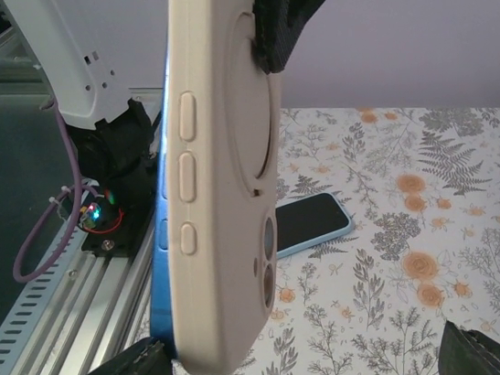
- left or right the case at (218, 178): left
